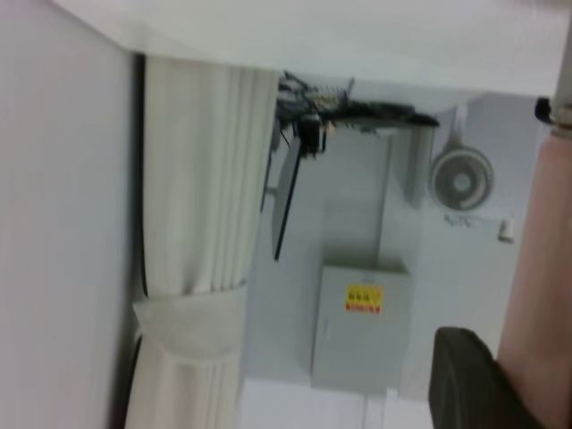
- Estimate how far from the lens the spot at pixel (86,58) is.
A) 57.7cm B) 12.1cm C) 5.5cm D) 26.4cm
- A) 57.7cm
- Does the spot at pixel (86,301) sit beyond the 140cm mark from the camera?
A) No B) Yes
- A) No
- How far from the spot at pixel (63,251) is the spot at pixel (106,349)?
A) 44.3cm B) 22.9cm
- B) 22.9cm
